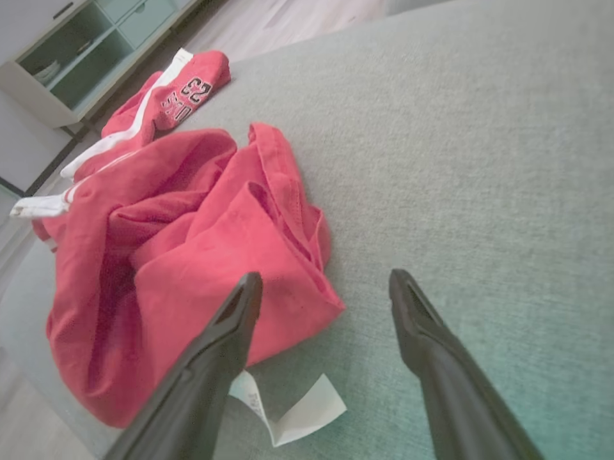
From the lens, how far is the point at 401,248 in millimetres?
161

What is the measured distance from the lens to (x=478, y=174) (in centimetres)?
16.4

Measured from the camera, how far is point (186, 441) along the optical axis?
0.058 metres

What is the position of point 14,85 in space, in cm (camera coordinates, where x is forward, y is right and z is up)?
(165.6, -149.1, 73.9)

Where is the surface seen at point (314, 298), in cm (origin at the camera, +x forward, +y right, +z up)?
(12.7, 0.3, -2.8)

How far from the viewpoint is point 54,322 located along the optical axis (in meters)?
0.144

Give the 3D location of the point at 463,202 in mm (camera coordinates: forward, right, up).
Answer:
(159, 80, 14)

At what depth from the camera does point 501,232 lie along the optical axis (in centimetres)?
14.2

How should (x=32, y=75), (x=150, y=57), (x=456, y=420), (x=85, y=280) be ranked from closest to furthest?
(x=456, y=420) → (x=85, y=280) → (x=32, y=75) → (x=150, y=57)

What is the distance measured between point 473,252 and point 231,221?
0.114m

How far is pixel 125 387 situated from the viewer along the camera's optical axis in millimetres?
143

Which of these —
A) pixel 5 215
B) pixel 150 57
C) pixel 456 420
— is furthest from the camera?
pixel 150 57

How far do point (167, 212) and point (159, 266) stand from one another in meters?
0.043

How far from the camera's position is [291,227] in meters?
0.152

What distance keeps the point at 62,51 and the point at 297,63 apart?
6.765 feet

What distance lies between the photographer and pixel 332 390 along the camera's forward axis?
140 millimetres

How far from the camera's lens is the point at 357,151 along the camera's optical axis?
21.7cm

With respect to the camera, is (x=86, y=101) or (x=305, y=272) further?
(x=86, y=101)

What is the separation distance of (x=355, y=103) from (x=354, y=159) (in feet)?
0.208

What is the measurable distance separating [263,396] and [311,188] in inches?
5.18

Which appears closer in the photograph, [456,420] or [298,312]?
[456,420]

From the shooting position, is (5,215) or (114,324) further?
(5,215)

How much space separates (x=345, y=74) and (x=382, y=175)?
0.141m
